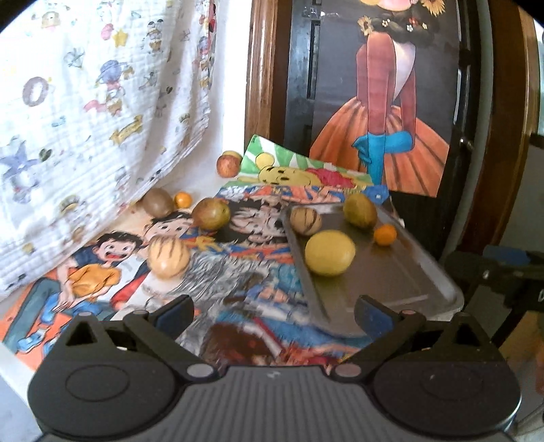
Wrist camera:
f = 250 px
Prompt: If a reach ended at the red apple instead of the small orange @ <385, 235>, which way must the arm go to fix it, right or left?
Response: right

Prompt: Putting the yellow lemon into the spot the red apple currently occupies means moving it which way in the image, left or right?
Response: left

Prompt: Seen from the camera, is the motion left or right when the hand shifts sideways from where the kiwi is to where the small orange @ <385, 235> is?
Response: right

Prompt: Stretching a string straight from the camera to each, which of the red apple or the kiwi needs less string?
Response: the kiwi

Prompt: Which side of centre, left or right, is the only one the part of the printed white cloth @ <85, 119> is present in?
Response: left

